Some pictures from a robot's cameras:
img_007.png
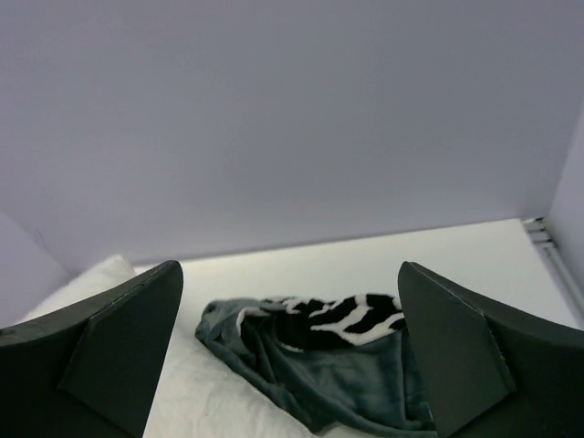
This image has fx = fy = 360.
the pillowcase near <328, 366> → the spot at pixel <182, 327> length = 34.9 centimetres.
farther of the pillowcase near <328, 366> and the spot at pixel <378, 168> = The spot at pixel <378, 168>.
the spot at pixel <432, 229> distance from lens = 79.3 centimetres.
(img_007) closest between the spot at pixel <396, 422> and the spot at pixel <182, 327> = The spot at pixel <396, 422>.
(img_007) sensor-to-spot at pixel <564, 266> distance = 67.3 centimetres.
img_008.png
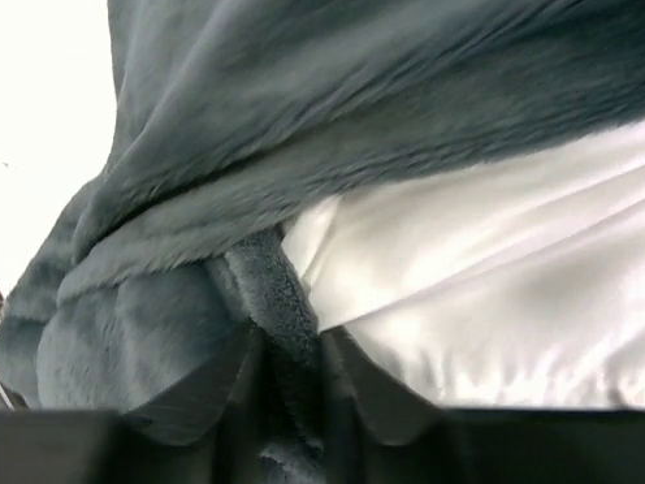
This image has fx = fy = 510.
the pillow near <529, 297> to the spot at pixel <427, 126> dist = 5.5 centimetres.
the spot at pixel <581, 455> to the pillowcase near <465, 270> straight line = 10.4 centimetres.
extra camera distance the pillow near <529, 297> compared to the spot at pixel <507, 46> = 2.7 centimetres.
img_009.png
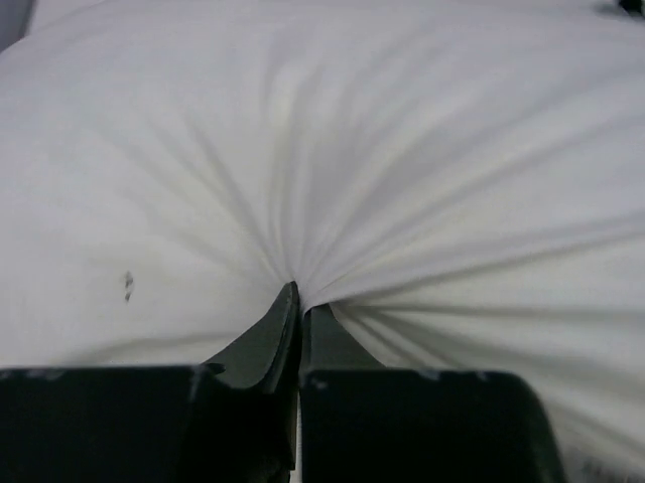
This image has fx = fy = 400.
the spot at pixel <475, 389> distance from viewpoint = 3.5 centimetres.
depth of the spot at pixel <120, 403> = 3.4 centimetres.
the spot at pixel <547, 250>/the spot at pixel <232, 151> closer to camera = The spot at pixel <547, 250>.
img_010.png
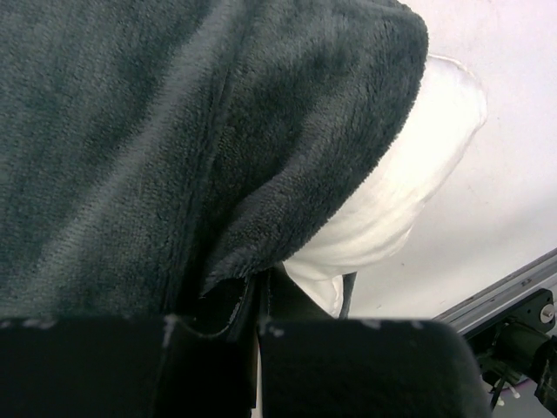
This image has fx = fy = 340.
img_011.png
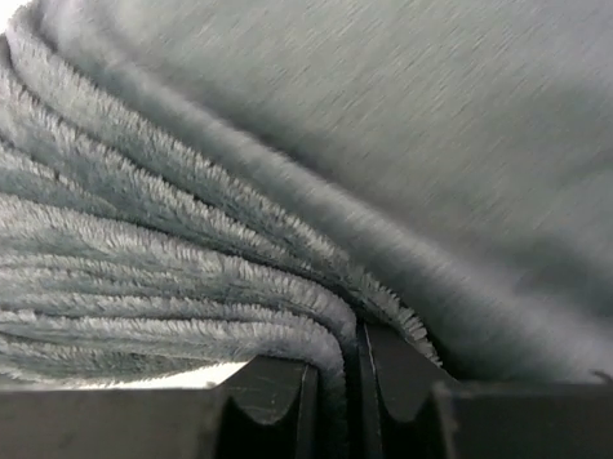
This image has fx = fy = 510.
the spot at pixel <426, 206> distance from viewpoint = 12.5 centimetres.
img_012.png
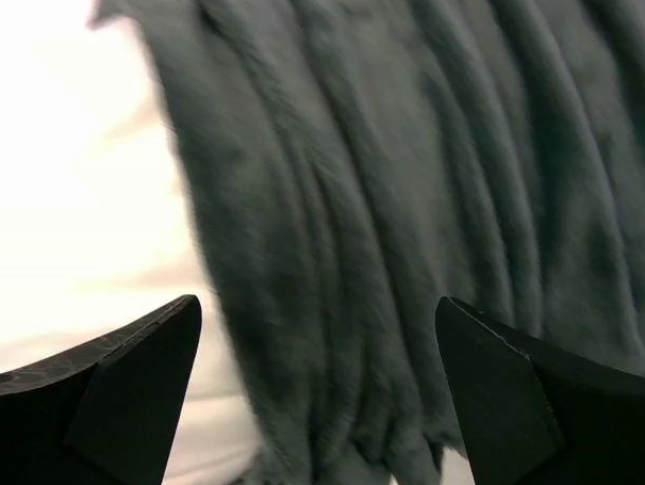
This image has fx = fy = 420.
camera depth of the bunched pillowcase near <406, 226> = 18.9 centimetres.
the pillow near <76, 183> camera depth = 21.0 centimetres.
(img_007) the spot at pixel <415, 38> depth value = 51.0 centimetres.
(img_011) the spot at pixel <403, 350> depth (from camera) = 9.7 centimetres.
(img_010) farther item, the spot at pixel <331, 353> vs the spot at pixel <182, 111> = The spot at pixel <182, 111>.
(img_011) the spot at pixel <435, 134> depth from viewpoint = 12.6 centimetres.
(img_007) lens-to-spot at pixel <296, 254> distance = 84.8 centimetres.
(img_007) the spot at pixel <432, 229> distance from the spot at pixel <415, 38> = 41.9 centimetres.
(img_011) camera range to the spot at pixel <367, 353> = 9.7 centimetres.
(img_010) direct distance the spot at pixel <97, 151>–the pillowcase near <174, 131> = 2.5 centimetres.
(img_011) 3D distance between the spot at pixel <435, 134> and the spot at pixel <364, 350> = 5.8 centimetres.
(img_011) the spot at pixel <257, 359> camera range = 9.6 centimetres.
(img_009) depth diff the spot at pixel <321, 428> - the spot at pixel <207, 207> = -23.0 centimetres.
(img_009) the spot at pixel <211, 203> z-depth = 26.4 centimetres.
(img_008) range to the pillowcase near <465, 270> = 13.3 centimetres.
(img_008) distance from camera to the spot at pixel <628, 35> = 10.6 centimetres.
